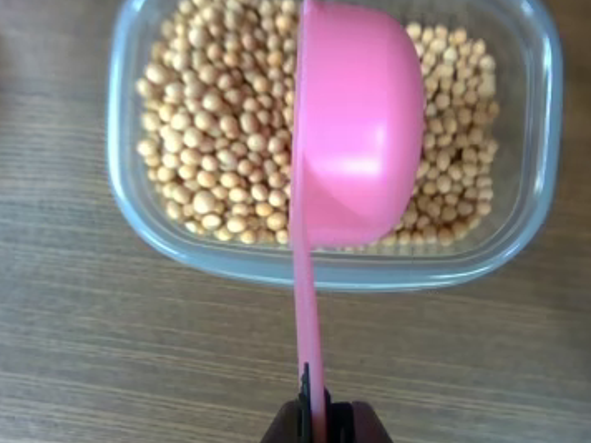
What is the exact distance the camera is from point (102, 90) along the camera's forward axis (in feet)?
0.872

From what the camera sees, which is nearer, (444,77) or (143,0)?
(143,0)

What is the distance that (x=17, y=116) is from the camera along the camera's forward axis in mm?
268

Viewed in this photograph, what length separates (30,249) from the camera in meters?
0.269

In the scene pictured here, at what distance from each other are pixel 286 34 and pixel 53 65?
0.128 meters

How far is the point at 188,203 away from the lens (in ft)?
0.656

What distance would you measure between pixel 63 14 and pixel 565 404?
0.312 metres

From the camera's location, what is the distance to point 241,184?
0.670 ft

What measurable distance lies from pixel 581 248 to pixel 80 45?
264 mm

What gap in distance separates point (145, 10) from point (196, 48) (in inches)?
0.83

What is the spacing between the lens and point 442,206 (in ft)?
0.729

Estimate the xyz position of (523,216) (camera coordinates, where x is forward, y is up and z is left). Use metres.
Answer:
(0.189, 0.002, -0.083)

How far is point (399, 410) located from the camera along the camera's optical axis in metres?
0.264

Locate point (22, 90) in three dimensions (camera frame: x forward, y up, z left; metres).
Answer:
(0.267, 0.063, 0.131)

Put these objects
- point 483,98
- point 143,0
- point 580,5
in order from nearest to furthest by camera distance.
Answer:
point 143,0 < point 483,98 < point 580,5

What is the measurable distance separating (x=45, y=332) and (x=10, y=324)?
0.057 feet

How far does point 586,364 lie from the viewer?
25.9cm

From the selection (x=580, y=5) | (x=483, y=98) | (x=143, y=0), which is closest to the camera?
(x=143, y=0)

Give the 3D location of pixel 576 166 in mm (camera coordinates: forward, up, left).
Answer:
(257, 27, -139)

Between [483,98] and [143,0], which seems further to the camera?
[483,98]

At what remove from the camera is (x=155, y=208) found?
19.6cm

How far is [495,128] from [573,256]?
0.292ft

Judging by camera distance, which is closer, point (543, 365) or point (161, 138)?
point (161, 138)
